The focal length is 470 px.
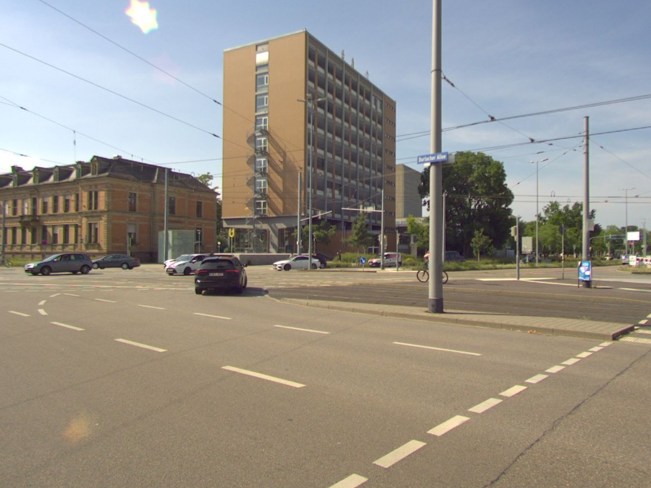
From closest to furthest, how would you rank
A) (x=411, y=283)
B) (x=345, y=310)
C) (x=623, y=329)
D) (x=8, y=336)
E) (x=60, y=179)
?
(x=8, y=336)
(x=623, y=329)
(x=345, y=310)
(x=411, y=283)
(x=60, y=179)

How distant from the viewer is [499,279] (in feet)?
101

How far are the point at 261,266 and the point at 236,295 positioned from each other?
4218cm

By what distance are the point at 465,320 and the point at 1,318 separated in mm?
10766

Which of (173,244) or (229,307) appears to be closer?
(229,307)

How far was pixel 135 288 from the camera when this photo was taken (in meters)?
22.5

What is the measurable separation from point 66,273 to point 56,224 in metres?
39.9

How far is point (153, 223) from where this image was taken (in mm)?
66099

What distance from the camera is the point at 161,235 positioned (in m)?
59.3

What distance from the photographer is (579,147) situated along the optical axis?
70.9 ft

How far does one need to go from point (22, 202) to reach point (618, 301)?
258 feet

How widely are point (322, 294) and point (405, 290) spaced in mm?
4318

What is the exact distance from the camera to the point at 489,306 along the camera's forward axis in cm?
1507

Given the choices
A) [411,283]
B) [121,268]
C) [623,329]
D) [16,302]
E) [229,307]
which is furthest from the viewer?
[121,268]

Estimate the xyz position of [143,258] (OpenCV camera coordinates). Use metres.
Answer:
(-25.02, 1.98, 64.91)

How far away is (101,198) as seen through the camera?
200 feet

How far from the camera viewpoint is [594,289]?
21188 millimetres

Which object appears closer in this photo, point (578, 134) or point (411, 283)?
point (578, 134)

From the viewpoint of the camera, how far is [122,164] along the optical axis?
6556cm

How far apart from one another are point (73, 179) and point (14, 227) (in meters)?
13.9

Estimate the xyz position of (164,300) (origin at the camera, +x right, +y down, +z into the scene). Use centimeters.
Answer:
(-566, 192, 1667)

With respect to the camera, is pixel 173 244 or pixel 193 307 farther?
pixel 173 244

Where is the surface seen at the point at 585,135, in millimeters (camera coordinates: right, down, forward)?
(12026, -4875, 21566)
